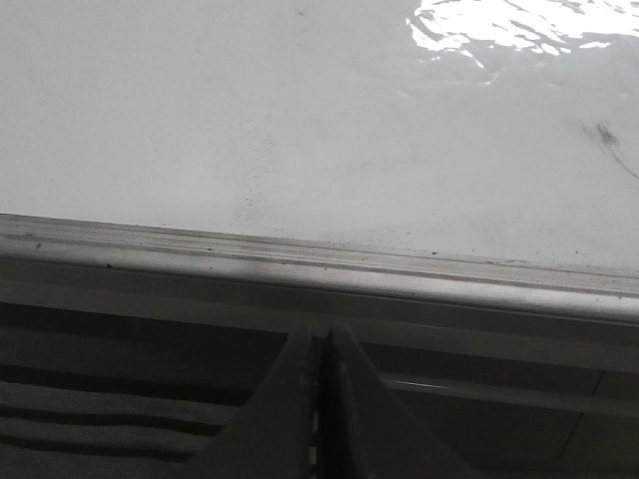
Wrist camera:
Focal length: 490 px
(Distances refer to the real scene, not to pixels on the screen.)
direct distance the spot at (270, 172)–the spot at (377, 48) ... 0.07m
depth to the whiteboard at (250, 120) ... 0.22m
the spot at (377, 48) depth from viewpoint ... 0.21m
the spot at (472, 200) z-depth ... 0.20m
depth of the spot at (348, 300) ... 0.20m
